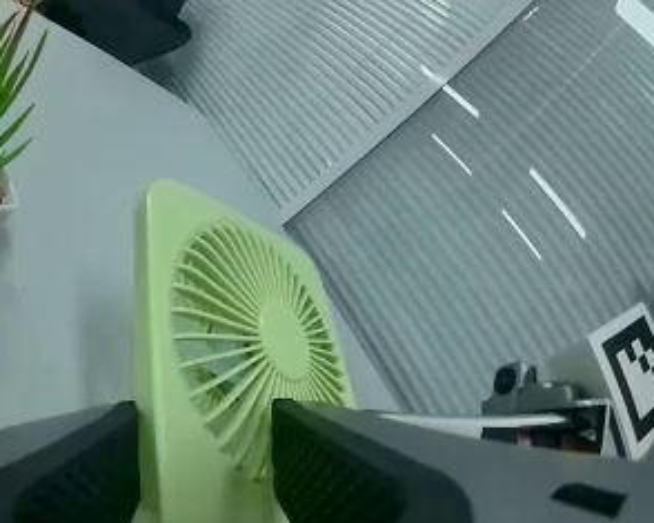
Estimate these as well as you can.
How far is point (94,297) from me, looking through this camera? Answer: About 18.5 cm from the camera.
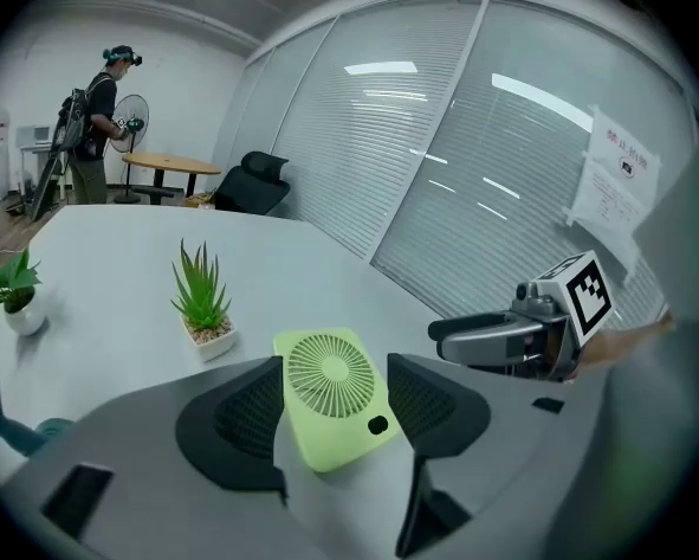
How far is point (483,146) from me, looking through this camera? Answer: About 43.5 cm from the camera.
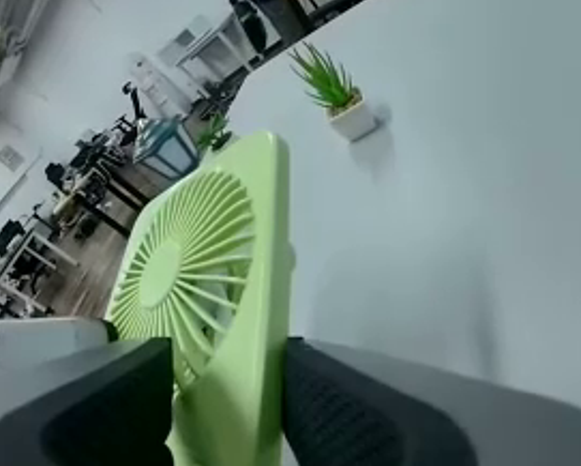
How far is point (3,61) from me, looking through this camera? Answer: About 331.7 cm from the camera.
